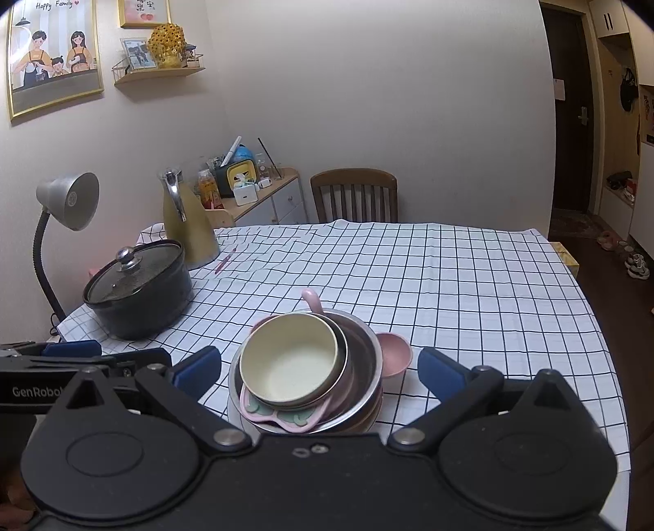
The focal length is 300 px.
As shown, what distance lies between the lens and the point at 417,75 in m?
1.053

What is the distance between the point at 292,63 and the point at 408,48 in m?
0.547

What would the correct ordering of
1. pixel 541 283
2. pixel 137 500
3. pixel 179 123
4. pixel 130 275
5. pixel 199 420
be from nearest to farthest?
1. pixel 137 500
2. pixel 199 420
3. pixel 541 283
4. pixel 130 275
5. pixel 179 123

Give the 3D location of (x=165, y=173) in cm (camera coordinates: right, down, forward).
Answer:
(-40.7, -27.4, 69.0)

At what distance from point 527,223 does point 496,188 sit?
242mm

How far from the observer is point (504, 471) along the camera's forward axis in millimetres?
40

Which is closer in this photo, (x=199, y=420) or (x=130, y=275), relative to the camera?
(x=199, y=420)

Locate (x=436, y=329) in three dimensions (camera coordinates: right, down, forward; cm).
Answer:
(18.9, 8.4, 47.0)

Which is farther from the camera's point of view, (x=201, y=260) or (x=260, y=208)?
(x=260, y=208)

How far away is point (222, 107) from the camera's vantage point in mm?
1369

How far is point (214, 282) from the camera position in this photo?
0.723m

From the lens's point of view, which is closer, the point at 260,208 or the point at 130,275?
the point at 130,275

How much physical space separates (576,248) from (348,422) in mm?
2545

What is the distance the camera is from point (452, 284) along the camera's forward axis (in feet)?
1.835

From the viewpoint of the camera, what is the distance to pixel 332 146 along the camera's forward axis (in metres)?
1.368

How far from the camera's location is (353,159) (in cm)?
137.7

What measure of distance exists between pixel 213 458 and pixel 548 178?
156.3cm

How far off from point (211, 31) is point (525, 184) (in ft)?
5.831

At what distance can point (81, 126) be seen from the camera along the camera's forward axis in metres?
0.705

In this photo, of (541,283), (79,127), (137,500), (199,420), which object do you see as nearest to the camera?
(137,500)

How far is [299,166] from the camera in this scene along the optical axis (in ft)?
4.863

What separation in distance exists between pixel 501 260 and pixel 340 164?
1.011 meters

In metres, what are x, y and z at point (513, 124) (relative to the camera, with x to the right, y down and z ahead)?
(0.840, -0.671, 1.011)
